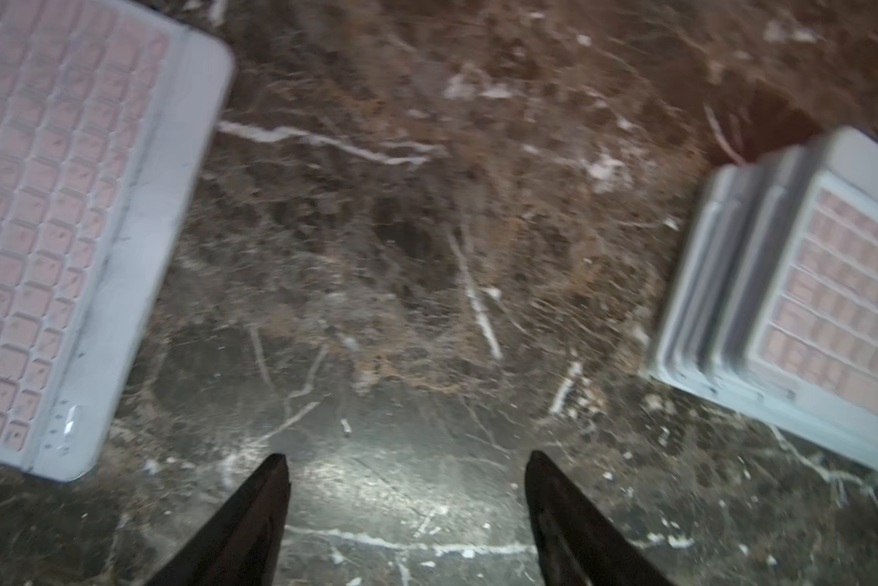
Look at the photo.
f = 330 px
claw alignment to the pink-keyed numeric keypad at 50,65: Left: 197 mm, up: 106 mm.
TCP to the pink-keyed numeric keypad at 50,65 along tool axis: 153 mm.
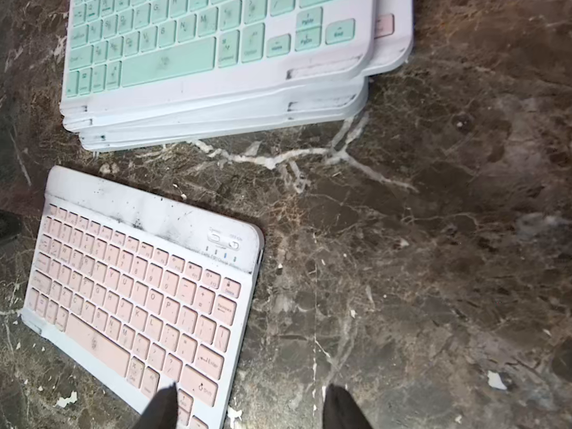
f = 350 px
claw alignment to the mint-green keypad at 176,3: Left: 47 mm, up: 94 mm.
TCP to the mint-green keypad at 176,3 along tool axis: 189 mm.
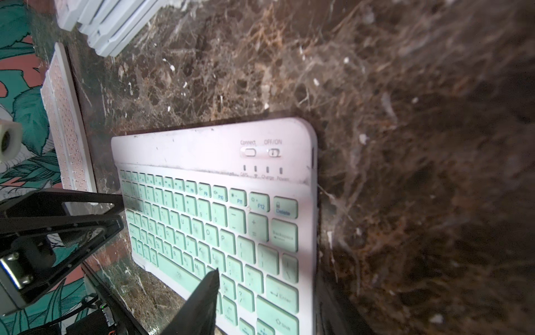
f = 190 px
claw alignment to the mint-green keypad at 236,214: Left: 17 mm, up: 17 mm.
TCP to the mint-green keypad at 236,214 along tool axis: 26 mm.
